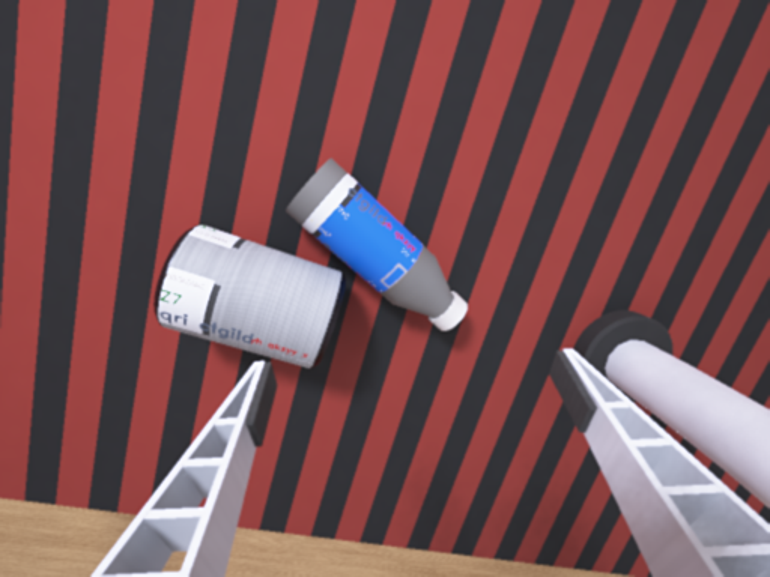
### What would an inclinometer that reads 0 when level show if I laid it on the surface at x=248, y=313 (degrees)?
3 deg

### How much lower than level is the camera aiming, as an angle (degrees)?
73 deg

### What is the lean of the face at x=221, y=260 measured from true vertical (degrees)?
45 deg

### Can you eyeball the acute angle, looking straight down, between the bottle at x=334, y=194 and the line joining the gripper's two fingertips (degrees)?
45 deg

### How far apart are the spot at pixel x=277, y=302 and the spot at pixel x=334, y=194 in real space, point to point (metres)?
0.08 metres

